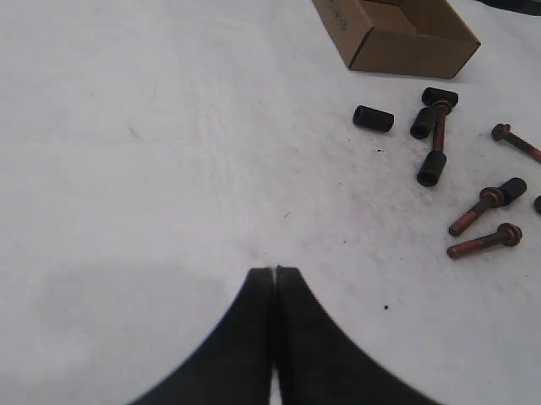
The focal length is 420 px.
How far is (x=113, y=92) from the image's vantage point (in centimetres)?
32.3

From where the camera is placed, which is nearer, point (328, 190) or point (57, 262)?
point (57, 262)

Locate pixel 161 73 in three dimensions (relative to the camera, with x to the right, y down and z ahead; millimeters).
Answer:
(-92, -93, 353)

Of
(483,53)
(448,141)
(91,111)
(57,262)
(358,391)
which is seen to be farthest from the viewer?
(483,53)

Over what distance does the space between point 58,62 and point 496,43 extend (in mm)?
562

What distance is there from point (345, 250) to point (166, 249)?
12.3 centimetres

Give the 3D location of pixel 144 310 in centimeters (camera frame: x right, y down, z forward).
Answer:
(-6.9, 6.9, 23.0)

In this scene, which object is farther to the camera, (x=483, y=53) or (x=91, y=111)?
(x=483, y=53)

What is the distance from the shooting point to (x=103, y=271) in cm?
23.6

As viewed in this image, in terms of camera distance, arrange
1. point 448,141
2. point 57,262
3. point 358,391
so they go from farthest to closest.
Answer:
point 448,141 → point 57,262 → point 358,391

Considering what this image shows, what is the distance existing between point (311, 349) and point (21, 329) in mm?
189

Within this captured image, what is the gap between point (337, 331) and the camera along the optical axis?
8.4 centimetres

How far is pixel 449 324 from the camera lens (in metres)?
0.282

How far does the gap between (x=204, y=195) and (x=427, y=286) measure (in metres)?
0.169

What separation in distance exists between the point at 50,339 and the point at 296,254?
0.148 m

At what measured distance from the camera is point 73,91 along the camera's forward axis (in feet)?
1.022

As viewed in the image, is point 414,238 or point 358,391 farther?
point 414,238

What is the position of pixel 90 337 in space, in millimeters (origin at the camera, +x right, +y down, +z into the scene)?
(-91, 78, 214)

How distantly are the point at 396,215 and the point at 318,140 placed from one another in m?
0.090

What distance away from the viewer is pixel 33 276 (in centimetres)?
22.4

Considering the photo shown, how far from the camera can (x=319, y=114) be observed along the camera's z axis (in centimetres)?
38.1

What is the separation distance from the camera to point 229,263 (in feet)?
0.859

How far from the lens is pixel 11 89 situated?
0.972 ft
